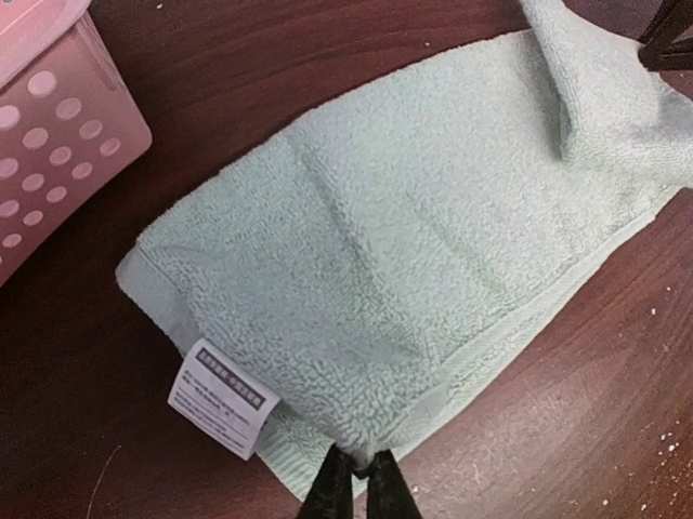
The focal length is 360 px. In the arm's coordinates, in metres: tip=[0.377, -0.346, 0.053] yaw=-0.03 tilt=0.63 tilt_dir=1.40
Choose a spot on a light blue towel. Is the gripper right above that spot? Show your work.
Light blue towel: pixel (374, 262)
Spot straight below the gripper: (359, 458)
Error right in the picture ≈ 0.007 m
Error up in the picture ≈ 0.063 m
Picture right, in the arm's axes = (cos(yaw), sin(yaw)) = (cos(-0.03), sin(-0.03)) = (1.000, -0.030)
Picture up, in the arm's axes = (-sin(yaw), cos(yaw)) = (0.030, 1.000)
Move = error right × picture right + error up × picture up = 0.007 × (1.000, -0.030) + 0.063 × (0.030, 1.000) = (0.009, 0.063) m
New position = tip + move = (0.377, -0.346) + (0.009, 0.063) = (0.386, -0.283) m
Length of the move = √(0.009² + 0.063²) = 0.064 m
Lined up (within 0.02 m)? 0.064 ≥ 0.02, so no
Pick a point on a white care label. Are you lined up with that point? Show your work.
White care label: pixel (230, 404)
Spot straight below the gripper: (359, 458)
Error right in the picture ≈ -0.038 m
Error up in the picture ≈ 0.014 m
Picture right, in the arm's axes = (cos(yaw), sin(yaw)) = (cos(-0.03), sin(-0.03)) = (1.000, -0.030)
Picture up, in the arm's axes = (-sin(yaw), cos(yaw)) = (0.030, 1.000)
Move = error right × picture right + error up × picture up = -0.038 × (1.000, -0.030) + 0.014 × (0.030, 1.000) = (-0.038, 0.015) m
New position = tip + move = (0.377, -0.346) + (-0.038, 0.015) = (0.339, -0.331) m
Length of the move = √((-0.038)² + 0.015²) = 0.041 m
Lined up (within 0.02 m)? 0.041 ≥ 0.02, so no
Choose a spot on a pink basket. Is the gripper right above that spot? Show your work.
Pink basket: pixel (73, 127)
Spot straight below the gripper: (359, 458)
Error right in the picture ≈ -0.098 m
Error up in the picture ≈ 0.097 m
Picture right, in the arm's axes = (cos(yaw), sin(yaw)) = (cos(-0.03), sin(-0.03)) = (1.000, -0.030)
Picture up, in the arm's axes = (-sin(yaw), cos(yaw)) = (0.030, 1.000)
Move = error right × picture right + error up × picture up = -0.098 × (1.000, -0.030) + 0.097 × (0.030, 1.000) = (-0.095, 0.100) m
New position = tip + move = (0.377, -0.346) + (-0.095, 0.100) = (0.282, -0.246) m
Length of the move = √((-0.095)² + 0.100²) = 0.138 m
Lined up (within 0.02 m)? 0.138 ≥ 0.02, so no
